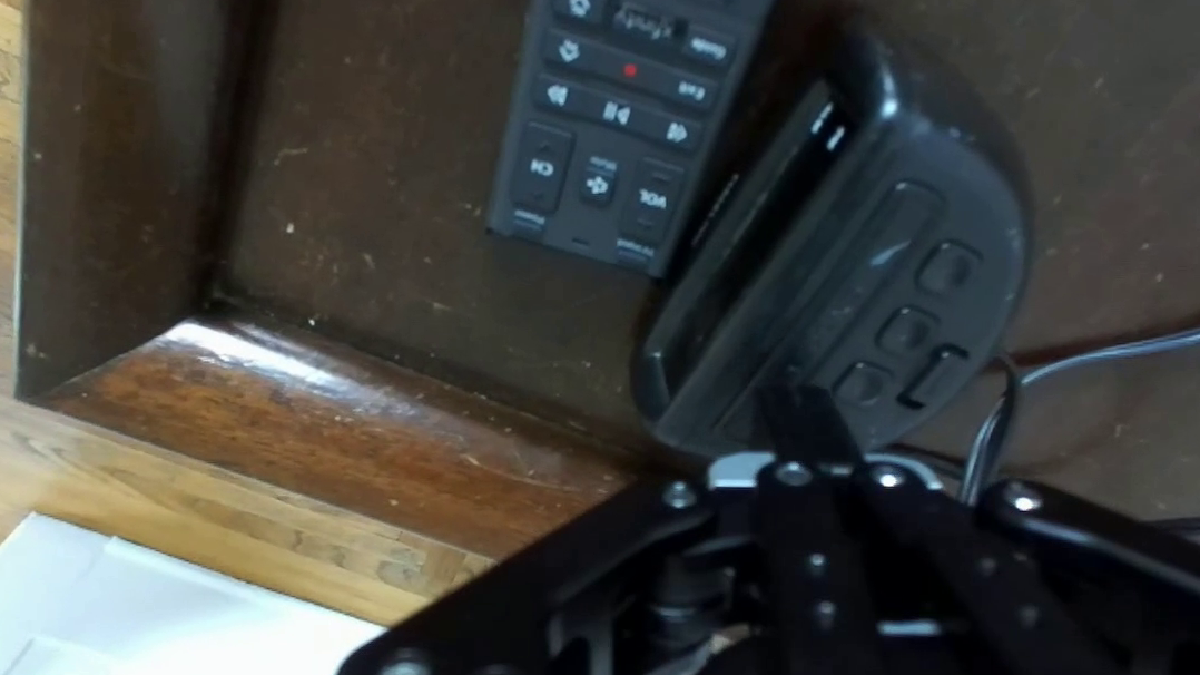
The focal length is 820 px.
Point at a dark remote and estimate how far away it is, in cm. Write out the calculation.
Location: (647, 13)
Opposite edges: (522, 53), (728, 110)
Size in the image = √((728 − 522)² + (110 − 53)²) = 214 px
True size ≈ 4.2 cm
Distance = focal length × true size ÷ size in the image = 820 × 4.2 ÷ 214 = 16.1 cm
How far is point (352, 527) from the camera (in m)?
1.280
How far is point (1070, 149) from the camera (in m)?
0.187
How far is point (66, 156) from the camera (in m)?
0.169
